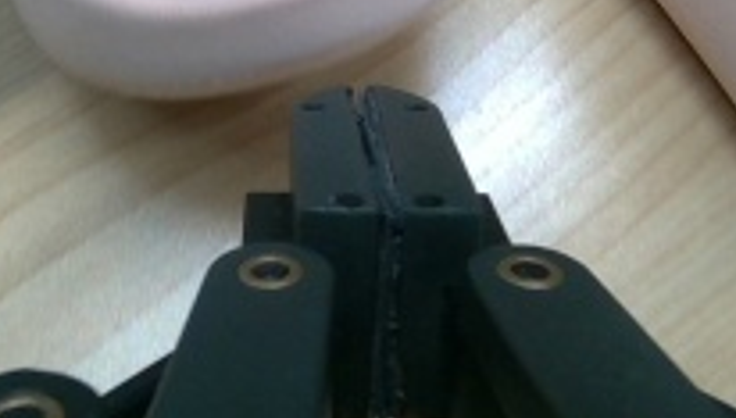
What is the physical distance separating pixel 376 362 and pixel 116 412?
3.1 cm

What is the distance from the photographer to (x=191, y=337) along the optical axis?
6.8 centimetres

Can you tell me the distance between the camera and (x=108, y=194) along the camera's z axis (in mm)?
147

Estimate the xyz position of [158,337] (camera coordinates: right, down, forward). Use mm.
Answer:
(-38, 23, 137)

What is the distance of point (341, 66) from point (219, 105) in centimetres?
2.7

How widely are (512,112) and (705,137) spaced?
1.50 inches

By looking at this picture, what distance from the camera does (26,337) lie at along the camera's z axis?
13.5cm

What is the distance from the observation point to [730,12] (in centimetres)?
15.0

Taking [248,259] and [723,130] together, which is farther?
[723,130]

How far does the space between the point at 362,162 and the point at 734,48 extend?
9.5cm

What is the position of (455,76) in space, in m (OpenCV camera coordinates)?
(0.018, -0.028, 0.161)

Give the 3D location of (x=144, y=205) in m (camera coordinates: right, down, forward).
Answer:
(-0.043, -0.001, 0.147)

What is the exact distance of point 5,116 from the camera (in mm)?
152

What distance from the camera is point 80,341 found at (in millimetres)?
136

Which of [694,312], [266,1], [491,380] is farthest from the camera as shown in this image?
[694,312]

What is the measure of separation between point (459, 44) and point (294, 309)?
0.347ft

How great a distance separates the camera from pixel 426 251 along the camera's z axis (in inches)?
3.36

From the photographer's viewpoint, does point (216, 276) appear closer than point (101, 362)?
Yes

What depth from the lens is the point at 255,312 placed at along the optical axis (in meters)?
0.071

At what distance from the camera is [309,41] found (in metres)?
0.122

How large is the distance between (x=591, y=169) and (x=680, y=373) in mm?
92

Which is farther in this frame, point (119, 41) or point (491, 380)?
point (119, 41)

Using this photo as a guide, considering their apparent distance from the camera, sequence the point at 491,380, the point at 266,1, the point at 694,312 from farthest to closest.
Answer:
the point at 694,312 → the point at 266,1 → the point at 491,380
